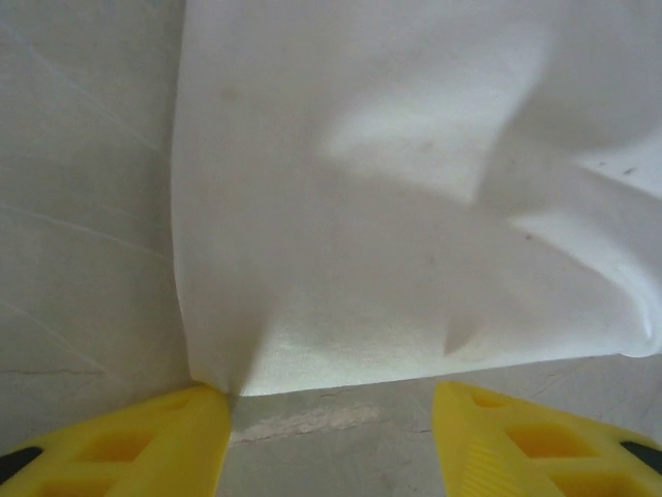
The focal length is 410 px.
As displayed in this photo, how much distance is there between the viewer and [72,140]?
0.245ft

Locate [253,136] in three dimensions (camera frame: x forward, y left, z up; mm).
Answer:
(88, 15, 25)

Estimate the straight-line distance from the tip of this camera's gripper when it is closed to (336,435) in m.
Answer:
0.020

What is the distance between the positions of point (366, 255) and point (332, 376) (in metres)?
0.032

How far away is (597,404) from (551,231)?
85mm

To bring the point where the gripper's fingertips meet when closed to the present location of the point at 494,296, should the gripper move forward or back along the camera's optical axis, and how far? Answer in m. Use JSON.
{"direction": "forward", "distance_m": 0.028}

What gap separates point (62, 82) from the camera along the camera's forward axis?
0.073 metres

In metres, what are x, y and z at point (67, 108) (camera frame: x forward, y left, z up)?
(0.074, 0.047, 0.026)

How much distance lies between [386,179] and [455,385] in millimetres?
51

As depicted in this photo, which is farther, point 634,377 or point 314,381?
point 634,377

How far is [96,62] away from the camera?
0.075 meters

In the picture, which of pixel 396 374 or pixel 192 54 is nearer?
pixel 192 54

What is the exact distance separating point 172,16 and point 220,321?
0.063 meters

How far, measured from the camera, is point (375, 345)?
10.6cm

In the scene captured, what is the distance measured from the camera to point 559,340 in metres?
0.133

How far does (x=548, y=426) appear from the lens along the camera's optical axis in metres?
0.070

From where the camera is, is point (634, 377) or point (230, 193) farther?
point (634, 377)

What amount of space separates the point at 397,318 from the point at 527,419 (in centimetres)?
4.2

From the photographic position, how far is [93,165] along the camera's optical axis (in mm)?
77

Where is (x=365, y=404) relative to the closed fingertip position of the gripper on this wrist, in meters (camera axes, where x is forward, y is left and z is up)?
(0.018, -0.010, -0.007)

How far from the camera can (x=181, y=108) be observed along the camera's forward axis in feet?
0.270

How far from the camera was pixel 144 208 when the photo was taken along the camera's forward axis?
81 mm

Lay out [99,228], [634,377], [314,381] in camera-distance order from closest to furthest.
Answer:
[99,228] < [314,381] < [634,377]

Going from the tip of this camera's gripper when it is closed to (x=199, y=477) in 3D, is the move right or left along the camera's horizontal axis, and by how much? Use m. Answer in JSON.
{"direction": "left", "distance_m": 0.025}

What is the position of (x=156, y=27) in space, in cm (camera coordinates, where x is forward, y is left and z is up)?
(7.9, 3.3, 4.4)

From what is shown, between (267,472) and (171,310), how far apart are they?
0.158 feet

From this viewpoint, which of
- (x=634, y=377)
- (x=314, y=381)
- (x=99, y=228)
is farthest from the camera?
(x=634, y=377)
